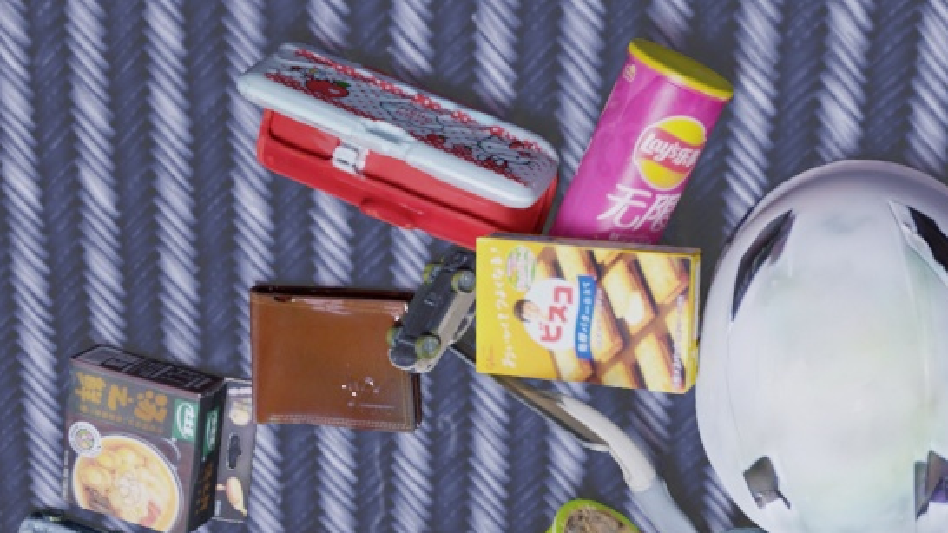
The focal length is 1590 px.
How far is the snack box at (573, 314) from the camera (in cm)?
99.3
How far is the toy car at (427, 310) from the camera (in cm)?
106.5
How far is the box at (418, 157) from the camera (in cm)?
101.9
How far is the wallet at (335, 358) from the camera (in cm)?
111.2
